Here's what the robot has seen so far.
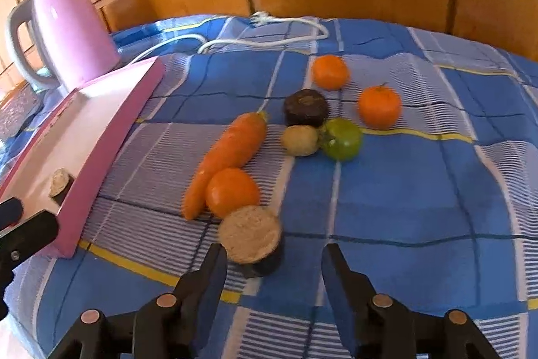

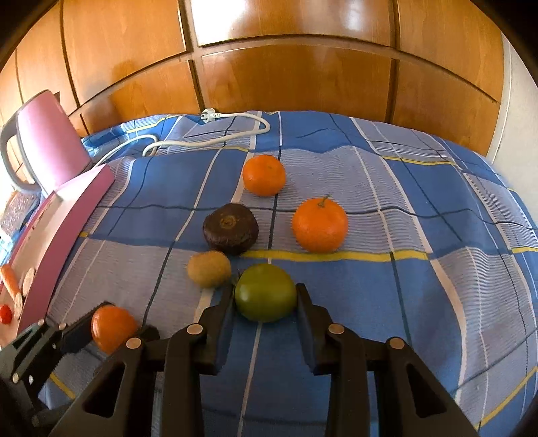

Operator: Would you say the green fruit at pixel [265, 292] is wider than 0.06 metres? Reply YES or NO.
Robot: NO.
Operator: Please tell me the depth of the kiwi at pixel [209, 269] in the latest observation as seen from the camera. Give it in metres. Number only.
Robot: 0.119
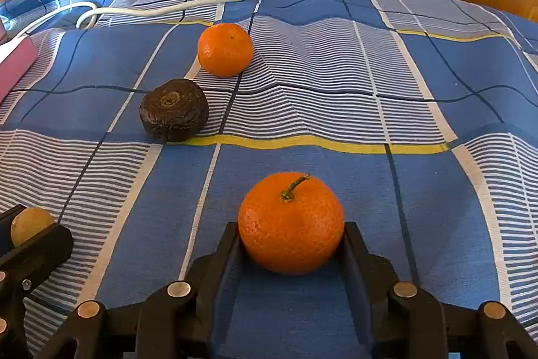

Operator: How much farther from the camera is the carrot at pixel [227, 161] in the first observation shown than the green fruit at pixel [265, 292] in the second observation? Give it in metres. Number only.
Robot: 0.085
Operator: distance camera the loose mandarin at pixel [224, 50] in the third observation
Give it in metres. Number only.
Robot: 0.193
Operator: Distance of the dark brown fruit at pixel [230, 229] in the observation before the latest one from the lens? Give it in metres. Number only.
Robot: 0.138
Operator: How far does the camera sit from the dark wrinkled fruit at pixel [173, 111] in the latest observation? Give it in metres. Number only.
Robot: 0.153
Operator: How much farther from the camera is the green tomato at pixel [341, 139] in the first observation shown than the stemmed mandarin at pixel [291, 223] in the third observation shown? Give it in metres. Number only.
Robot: 0.079
